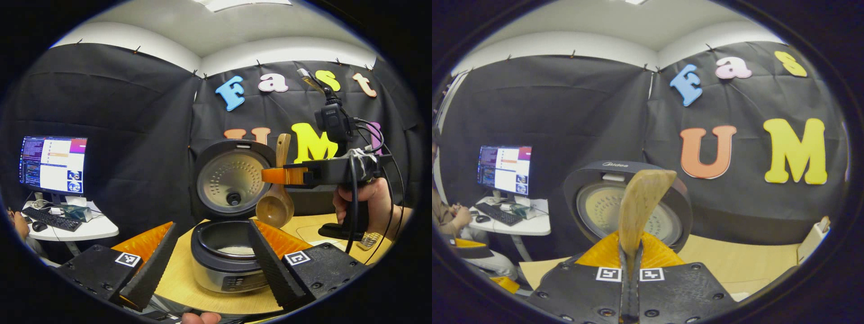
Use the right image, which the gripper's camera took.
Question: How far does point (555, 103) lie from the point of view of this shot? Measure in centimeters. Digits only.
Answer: 90.5

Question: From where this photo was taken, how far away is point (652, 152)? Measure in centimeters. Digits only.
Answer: 109.3

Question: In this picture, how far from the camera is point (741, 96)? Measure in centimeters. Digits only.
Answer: 64.3

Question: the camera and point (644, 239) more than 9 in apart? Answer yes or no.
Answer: no

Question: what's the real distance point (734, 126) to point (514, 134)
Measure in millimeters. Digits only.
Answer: 1527

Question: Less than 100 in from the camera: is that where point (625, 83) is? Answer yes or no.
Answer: yes

